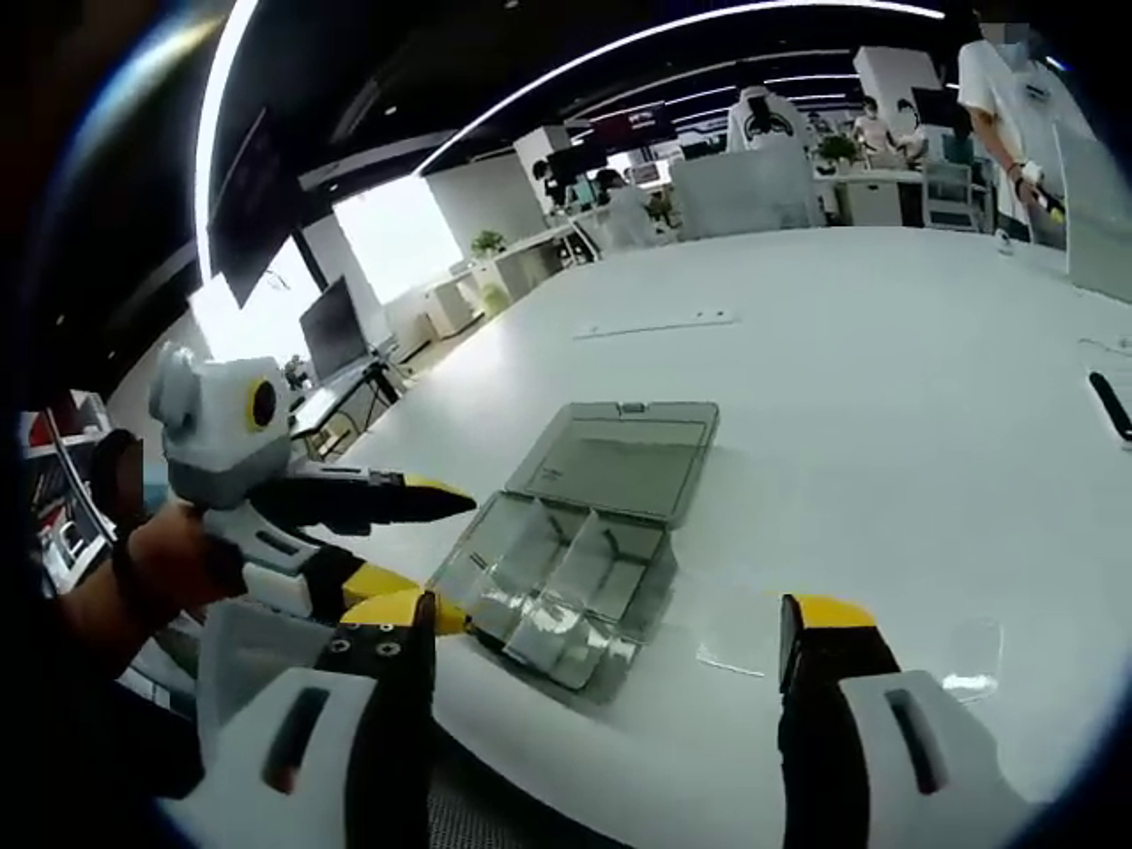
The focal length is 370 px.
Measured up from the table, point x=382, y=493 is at 14 cm.
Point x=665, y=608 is 0 cm above the table.
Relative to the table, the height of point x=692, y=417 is 4 cm.
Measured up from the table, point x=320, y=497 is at 16 cm.
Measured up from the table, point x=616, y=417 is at 4 cm.
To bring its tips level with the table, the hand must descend 11 cm.
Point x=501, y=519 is 3 cm above the table.
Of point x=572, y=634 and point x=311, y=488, point x=572, y=634 is lower.
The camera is 23 cm above the table.
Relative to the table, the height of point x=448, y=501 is 11 cm.
